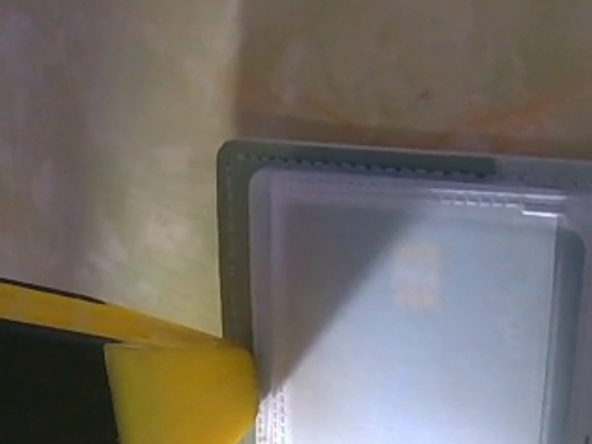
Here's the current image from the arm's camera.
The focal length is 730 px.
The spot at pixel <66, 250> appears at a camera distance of 20.3cm.
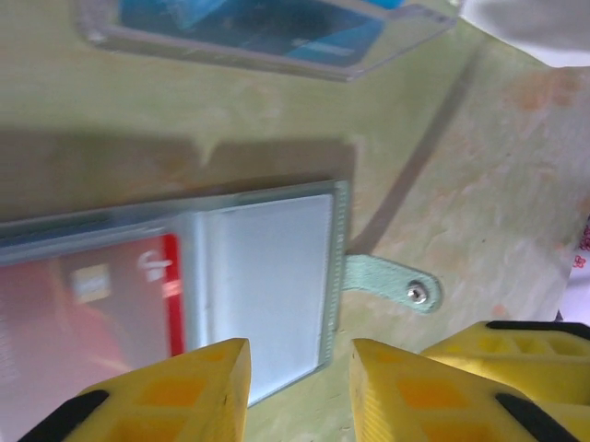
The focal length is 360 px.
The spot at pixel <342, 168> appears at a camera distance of 17.0cm.
